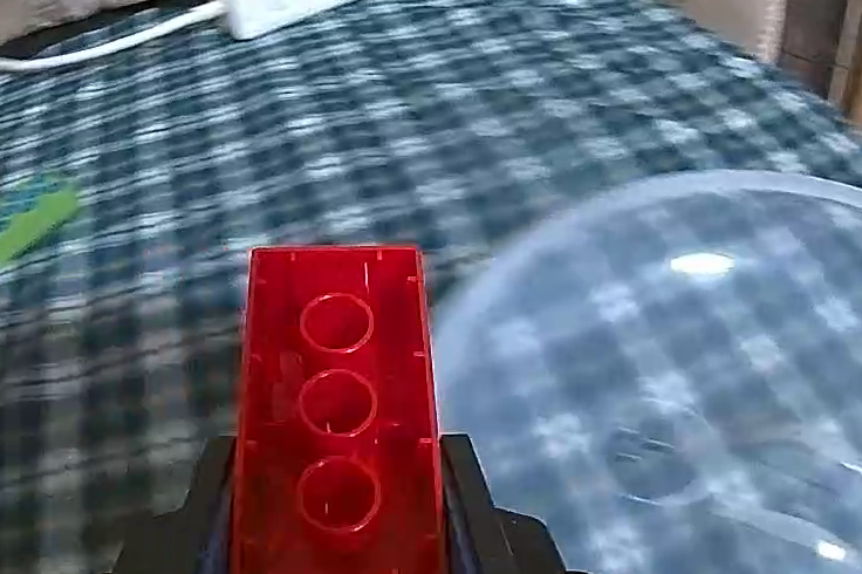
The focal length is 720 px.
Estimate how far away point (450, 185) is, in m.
0.287
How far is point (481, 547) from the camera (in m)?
0.085
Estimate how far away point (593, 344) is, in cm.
22.0
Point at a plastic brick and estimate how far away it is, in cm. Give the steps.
Position in the image: (337, 516)
Edge pixels: (239, 430), (436, 427)
Size in the image = sqrt((436 - 239)^2 + (430 - 427)^2) = 197 px
Physical size ≈ 3.1 cm
Distance = focal length * physical size / size in the image = 720 * 3.1 / 197 = 11.3 cm
